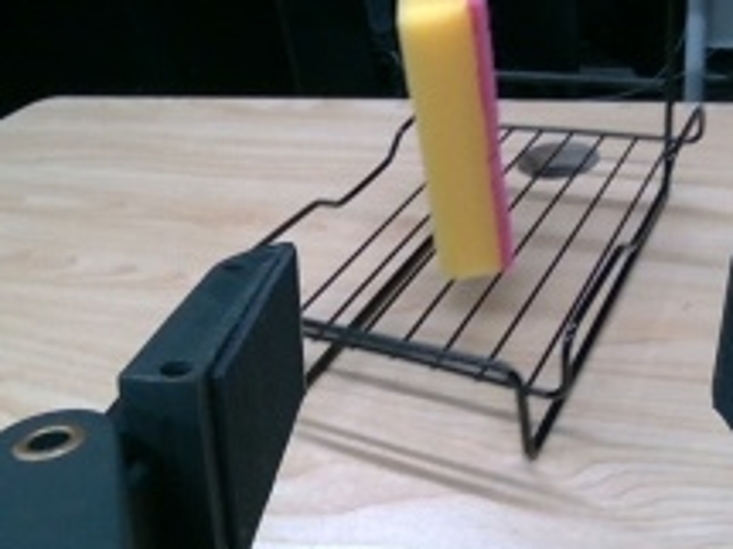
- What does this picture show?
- A yellow and pink sponge is upright over a black wire rack on a wooden-looking table, with dark gripper jaws at the edges of the view.
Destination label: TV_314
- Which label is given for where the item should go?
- TV_314
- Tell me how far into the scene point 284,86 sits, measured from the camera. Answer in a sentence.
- Seen from the camera, point 284,86 lies at a depth of 169.2 centimeters.
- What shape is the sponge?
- It is a rectangular block.
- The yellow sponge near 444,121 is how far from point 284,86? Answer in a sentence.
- The estimated distance from the yellow sponge near 444,121 to point 284,86 is 149.1 centimeters.
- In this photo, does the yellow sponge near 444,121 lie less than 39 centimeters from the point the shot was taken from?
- yes
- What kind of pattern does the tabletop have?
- It has a light wood-grain pattern.
